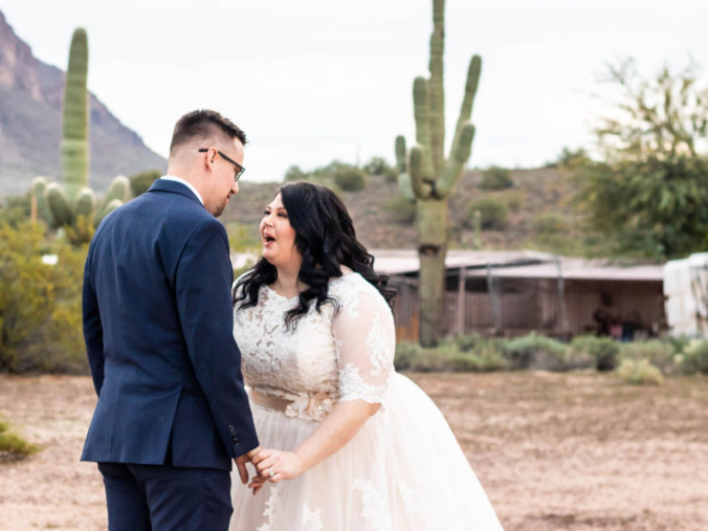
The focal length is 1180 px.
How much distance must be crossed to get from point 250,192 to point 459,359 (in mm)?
44803

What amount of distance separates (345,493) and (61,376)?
1621 centimetres

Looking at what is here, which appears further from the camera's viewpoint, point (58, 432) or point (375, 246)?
point (375, 246)

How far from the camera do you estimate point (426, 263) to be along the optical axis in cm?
2454

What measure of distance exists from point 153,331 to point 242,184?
207ft

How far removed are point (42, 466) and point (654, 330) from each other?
24.8 metres

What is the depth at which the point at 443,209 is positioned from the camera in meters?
24.4

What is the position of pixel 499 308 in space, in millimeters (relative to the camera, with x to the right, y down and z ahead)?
(3905, 1155, 32040)

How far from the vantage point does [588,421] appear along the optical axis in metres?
14.6

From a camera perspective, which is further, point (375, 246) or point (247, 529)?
point (375, 246)

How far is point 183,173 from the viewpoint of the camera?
11.6ft

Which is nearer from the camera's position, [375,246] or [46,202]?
[46,202]

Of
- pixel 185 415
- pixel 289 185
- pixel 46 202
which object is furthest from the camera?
pixel 46 202

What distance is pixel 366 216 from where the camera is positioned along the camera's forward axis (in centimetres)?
6145

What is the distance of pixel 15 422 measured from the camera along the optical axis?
12.8 meters

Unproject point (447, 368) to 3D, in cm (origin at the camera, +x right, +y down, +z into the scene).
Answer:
(180, 198, 2290)

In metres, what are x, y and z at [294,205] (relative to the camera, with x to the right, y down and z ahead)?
(-0.20, -0.20, 3.87)

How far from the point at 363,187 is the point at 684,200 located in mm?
35256

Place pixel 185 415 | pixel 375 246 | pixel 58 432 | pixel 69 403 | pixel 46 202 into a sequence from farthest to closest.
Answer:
1. pixel 375 246
2. pixel 46 202
3. pixel 69 403
4. pixel 58 432
5. pixel 185 415

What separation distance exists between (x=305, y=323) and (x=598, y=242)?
33.0m

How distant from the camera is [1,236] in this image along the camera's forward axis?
2003 centimetres

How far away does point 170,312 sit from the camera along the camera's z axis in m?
3.33

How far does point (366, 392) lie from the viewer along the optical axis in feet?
12.3
